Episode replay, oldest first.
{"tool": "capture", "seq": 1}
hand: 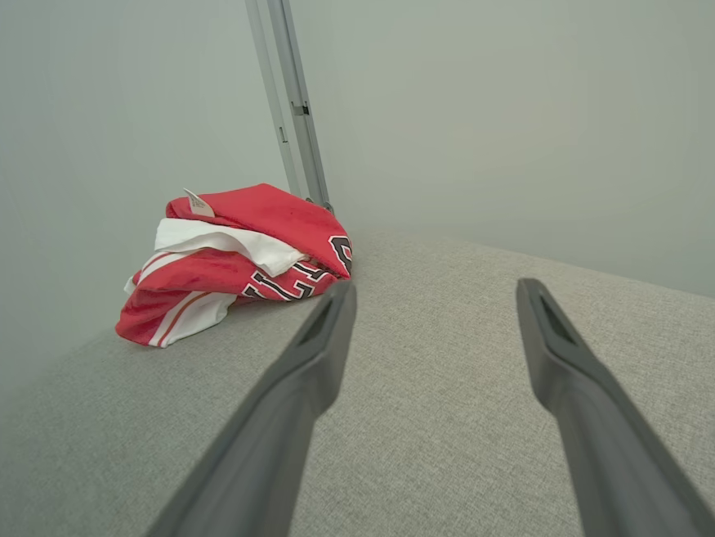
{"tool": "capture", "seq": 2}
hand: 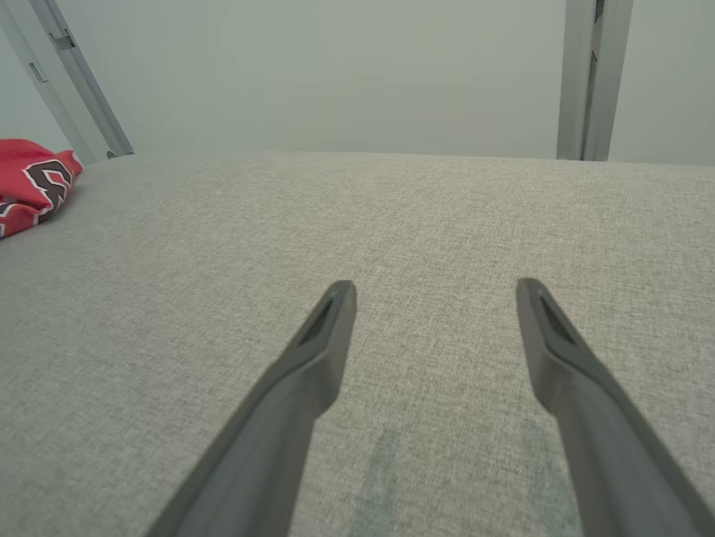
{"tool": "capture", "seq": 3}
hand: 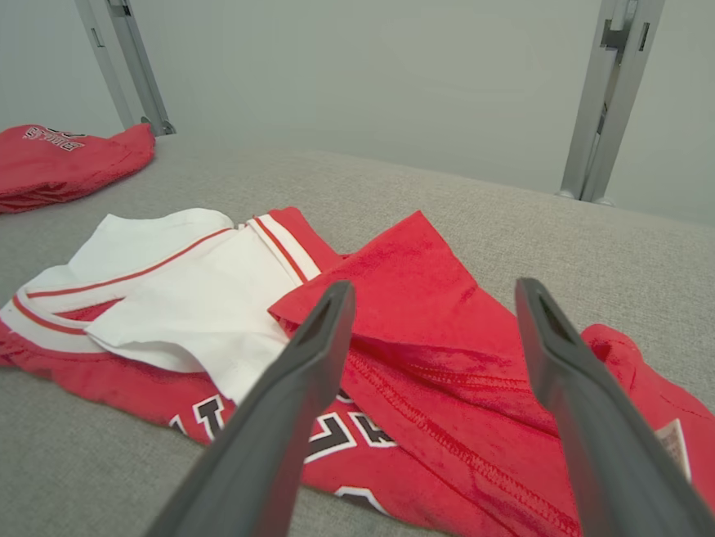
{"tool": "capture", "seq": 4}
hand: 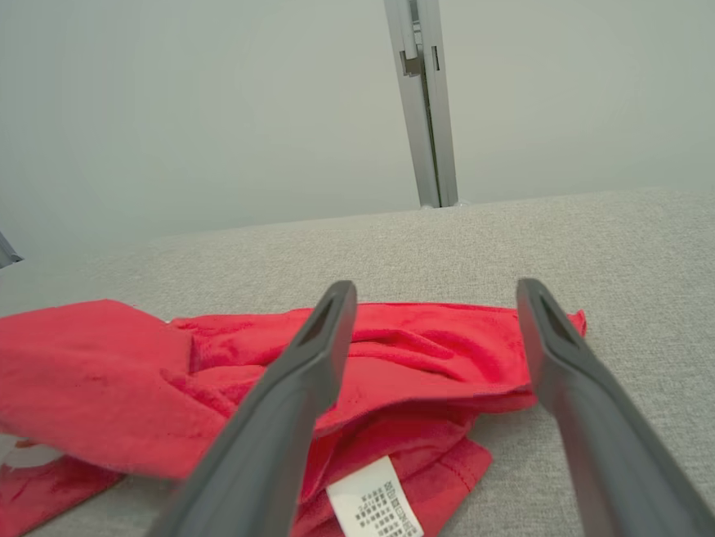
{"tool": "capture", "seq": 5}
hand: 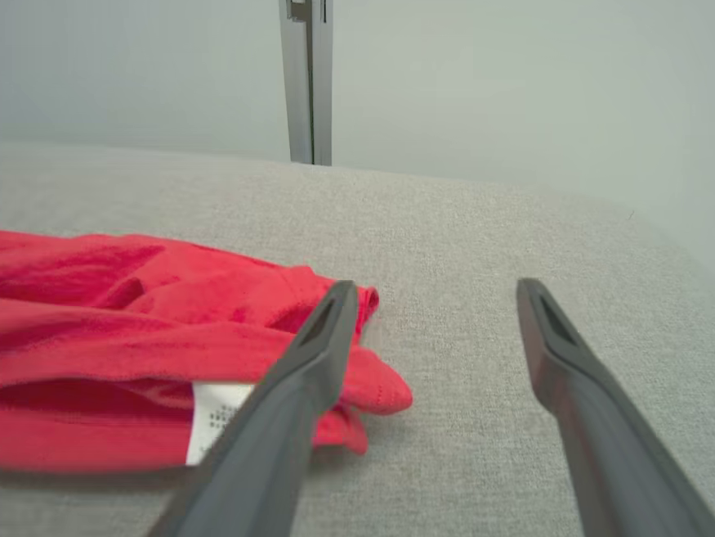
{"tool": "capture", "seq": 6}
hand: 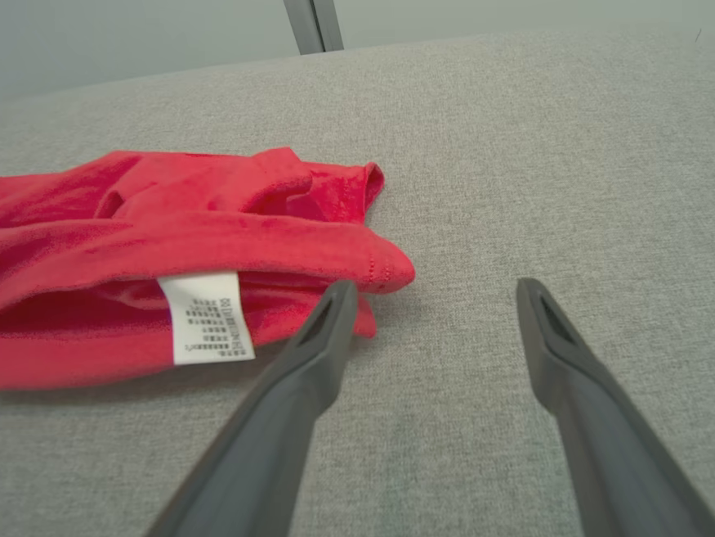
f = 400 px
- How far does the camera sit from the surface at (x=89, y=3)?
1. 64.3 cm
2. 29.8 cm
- 1. 64.3 cm
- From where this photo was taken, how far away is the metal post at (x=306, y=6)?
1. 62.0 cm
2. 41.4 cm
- 1. 62.0 cm
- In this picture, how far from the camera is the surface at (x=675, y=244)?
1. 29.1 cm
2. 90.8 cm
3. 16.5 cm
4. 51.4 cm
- 3. 16.5 cm
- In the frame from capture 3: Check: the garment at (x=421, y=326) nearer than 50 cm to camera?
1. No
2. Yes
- 2. Yes
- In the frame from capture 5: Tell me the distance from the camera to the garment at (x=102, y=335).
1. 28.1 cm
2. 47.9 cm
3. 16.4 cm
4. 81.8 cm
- 3. 16.4 cm
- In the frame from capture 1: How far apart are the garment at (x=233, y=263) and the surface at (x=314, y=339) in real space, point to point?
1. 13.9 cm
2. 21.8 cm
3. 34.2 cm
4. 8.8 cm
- 3. 34.2 cm
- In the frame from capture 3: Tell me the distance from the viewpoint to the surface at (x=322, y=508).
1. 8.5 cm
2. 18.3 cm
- 2. 18.3 cm
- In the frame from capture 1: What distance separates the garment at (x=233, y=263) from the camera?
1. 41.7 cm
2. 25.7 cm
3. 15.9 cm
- 1. 41.7 cm
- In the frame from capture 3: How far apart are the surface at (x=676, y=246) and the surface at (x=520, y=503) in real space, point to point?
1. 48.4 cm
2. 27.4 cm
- 2. 27.4 cm
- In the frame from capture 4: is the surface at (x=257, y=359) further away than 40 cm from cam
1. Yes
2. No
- 2. No
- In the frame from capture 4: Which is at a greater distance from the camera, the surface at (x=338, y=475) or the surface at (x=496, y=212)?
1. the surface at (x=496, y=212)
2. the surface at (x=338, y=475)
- 1. the surface at (x=496, y=212)
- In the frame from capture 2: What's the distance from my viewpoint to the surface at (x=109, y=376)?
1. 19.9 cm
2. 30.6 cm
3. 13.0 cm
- 1. 19.9 cm
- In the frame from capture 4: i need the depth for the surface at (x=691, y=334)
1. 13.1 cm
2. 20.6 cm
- 2. 20.6 cm
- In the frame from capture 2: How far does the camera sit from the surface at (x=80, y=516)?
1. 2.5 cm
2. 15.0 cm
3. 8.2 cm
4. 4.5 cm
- 2. 15.0 cm
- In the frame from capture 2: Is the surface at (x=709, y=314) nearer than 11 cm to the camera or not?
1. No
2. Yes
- 1. No
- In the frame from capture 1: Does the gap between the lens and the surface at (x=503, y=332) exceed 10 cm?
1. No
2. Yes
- 2. Yes
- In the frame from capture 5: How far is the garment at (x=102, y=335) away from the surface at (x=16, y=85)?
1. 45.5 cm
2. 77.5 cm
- 2. 77.5 cm
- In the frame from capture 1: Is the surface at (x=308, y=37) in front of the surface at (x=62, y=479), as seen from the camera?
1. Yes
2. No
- 2. No
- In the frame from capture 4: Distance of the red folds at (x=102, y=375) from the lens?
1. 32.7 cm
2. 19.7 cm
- 2. 19.7 cm
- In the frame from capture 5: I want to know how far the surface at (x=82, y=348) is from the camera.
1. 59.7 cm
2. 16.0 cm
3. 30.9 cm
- 2. 16.0 cm
